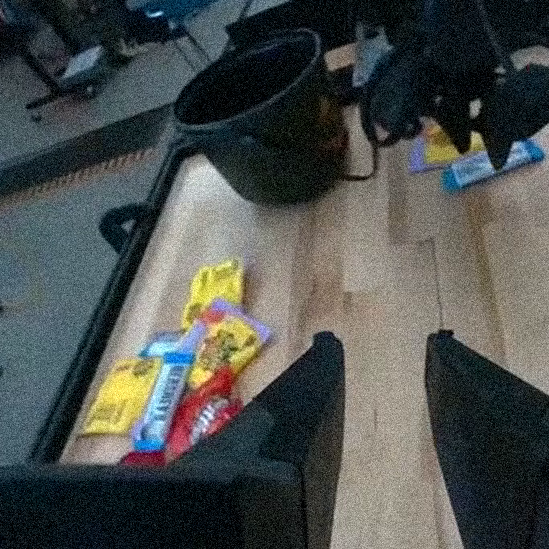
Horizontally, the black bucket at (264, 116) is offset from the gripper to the left.
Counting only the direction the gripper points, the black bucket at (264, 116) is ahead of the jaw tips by 16 inches.
